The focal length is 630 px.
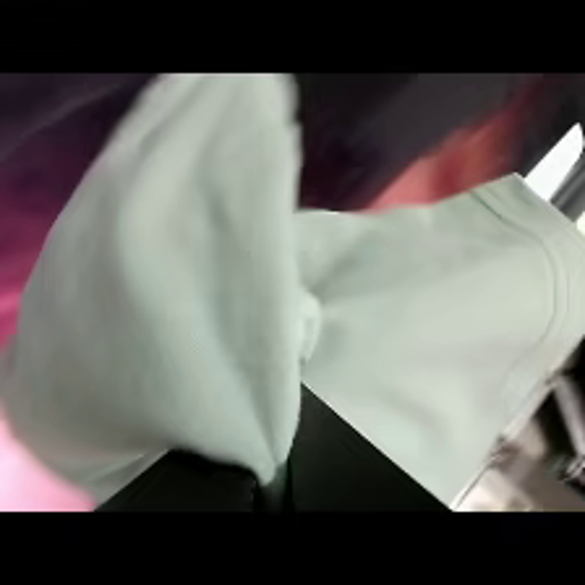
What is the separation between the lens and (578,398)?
2.248 feet

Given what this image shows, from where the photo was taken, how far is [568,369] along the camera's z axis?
2.194ft

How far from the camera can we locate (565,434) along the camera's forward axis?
68.5cm

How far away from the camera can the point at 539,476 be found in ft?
2.18

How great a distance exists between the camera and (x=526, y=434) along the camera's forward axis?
645 millimetres

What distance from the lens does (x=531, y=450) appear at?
0.65m

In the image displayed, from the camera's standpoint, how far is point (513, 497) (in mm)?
644

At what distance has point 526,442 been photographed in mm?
646
